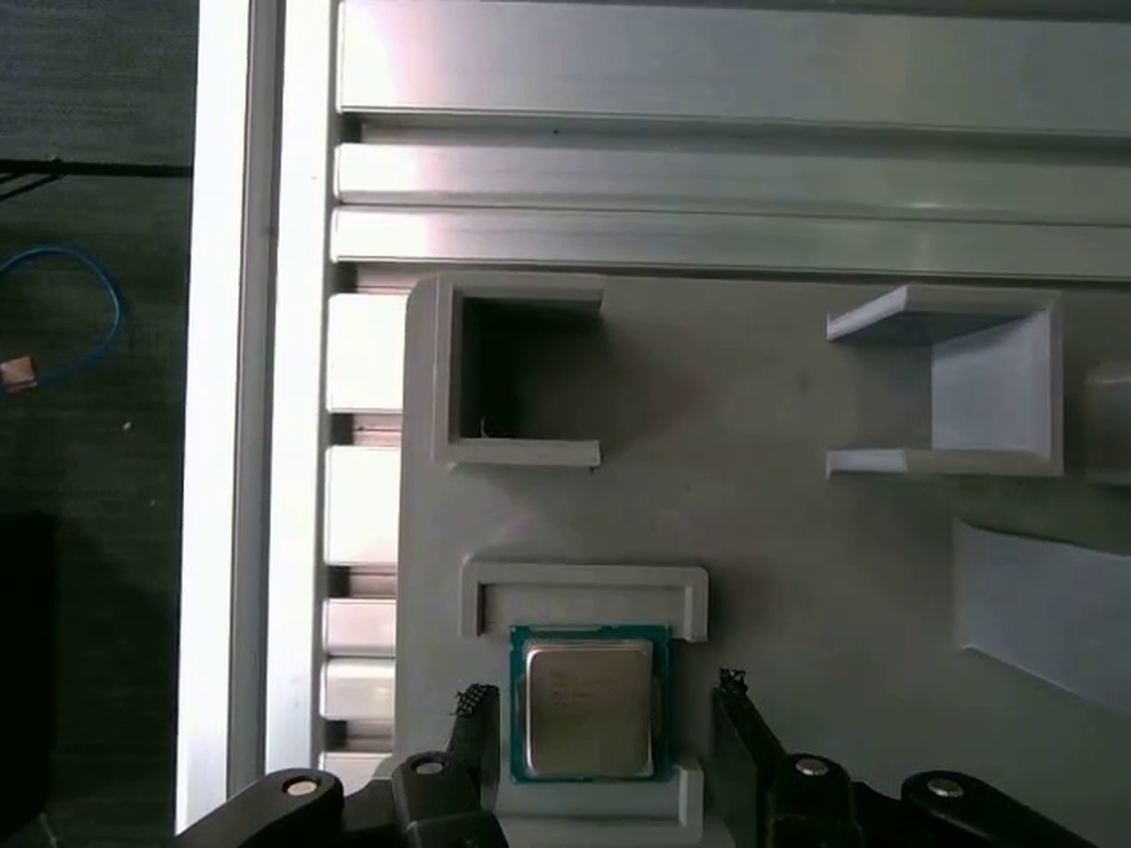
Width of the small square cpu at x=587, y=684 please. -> 3.5 centimeters
